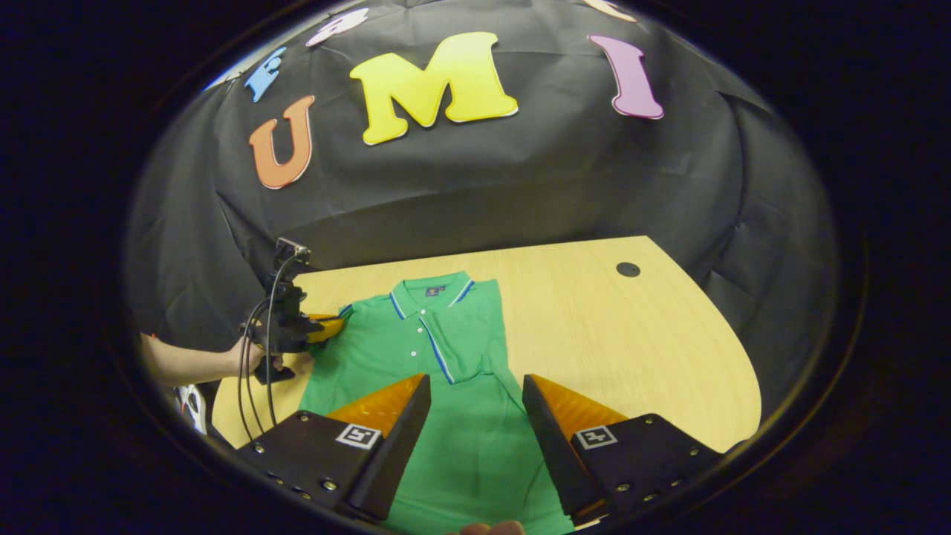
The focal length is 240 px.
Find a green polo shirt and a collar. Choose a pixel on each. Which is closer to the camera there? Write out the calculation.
Green polo shirt: pixel (427, 329), depth ~ 38.8 cm
Collar: pixel (407, 305), depth ~ 45.7 cm
Comparison: 38.8 < 45.7
Closer: green polo shirt
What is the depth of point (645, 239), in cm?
52.7
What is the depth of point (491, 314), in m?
0.402
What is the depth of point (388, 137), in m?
0.426
